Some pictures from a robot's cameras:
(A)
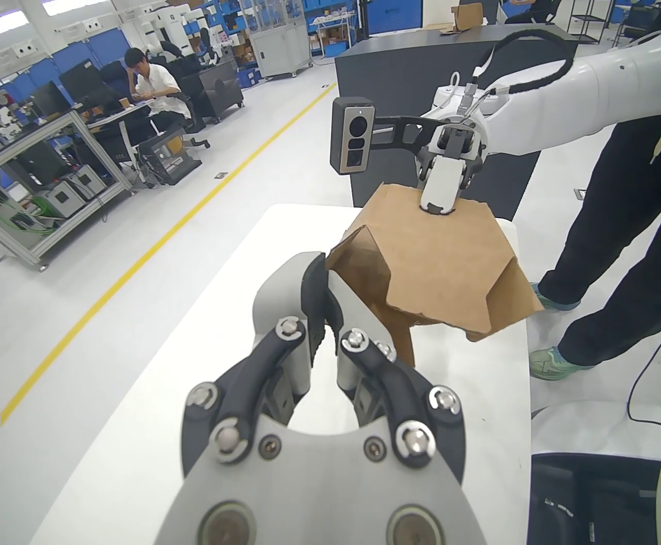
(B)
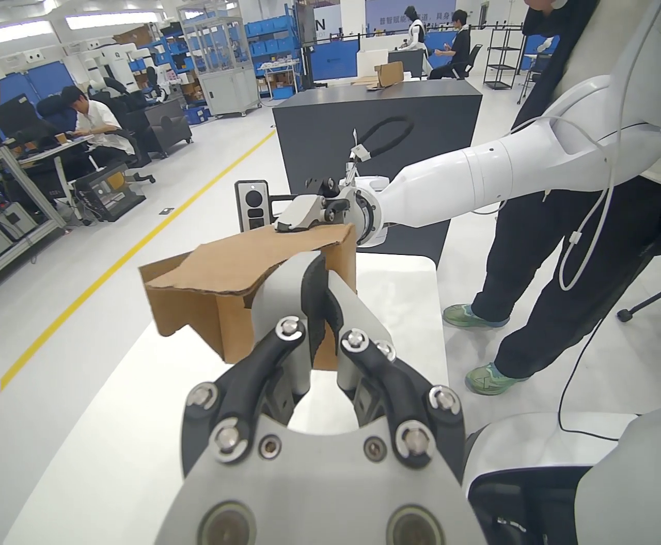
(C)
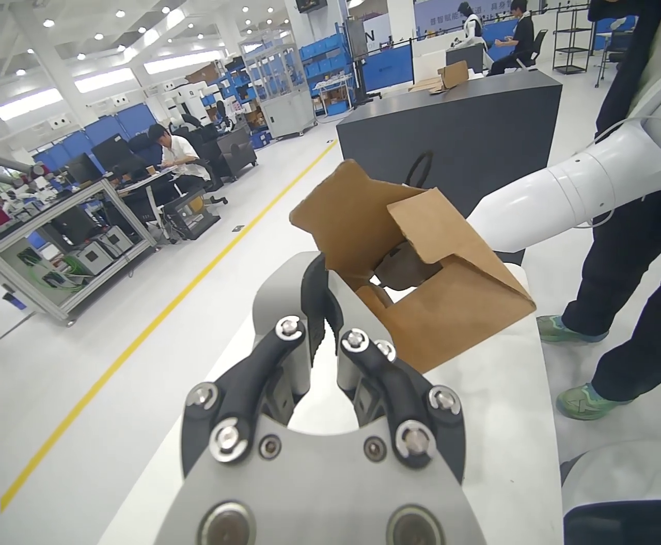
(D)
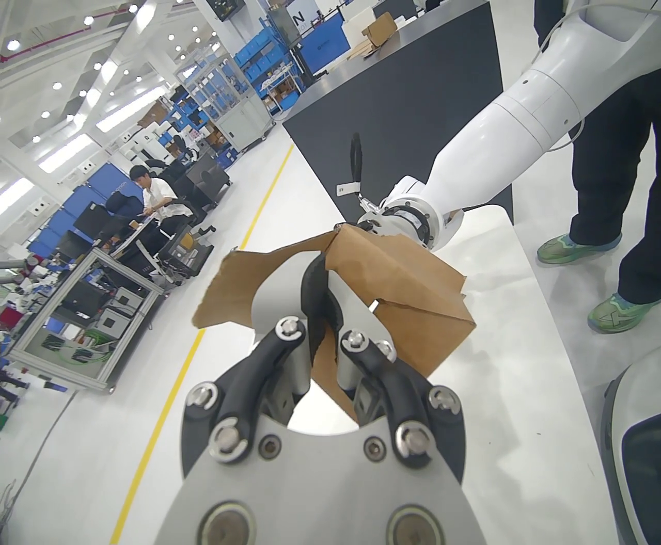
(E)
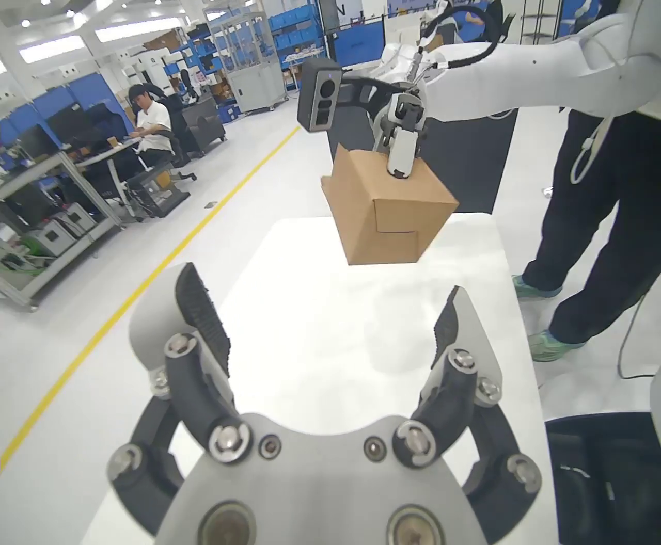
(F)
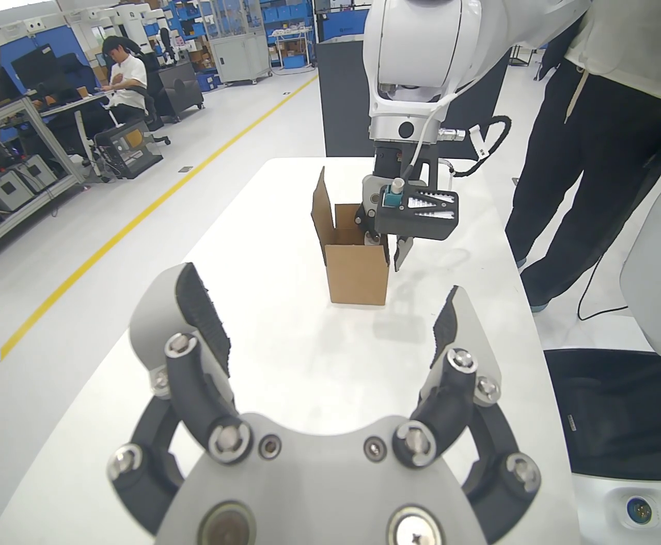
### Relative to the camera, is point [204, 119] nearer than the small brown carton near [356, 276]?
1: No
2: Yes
1

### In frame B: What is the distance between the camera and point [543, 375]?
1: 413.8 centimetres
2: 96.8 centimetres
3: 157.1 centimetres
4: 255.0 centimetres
2

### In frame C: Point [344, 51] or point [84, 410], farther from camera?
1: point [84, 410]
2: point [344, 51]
2

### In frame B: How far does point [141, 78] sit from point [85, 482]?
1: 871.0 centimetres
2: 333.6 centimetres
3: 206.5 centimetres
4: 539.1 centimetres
4

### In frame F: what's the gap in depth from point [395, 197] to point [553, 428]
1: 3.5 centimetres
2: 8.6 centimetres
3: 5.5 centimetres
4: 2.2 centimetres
1

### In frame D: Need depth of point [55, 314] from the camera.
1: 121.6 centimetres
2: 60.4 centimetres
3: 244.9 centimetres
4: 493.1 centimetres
3

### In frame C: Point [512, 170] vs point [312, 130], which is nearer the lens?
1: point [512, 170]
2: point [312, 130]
1

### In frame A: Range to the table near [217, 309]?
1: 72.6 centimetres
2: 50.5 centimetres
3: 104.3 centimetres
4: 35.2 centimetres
2

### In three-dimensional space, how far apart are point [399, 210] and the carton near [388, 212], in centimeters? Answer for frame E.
1.0 centimetres

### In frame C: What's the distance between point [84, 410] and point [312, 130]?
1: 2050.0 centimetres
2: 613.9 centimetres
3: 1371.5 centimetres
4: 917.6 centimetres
2

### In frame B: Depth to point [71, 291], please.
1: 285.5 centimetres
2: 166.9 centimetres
2

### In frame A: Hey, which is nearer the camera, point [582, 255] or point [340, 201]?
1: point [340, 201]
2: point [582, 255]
2

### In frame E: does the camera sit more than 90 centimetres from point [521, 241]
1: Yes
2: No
1

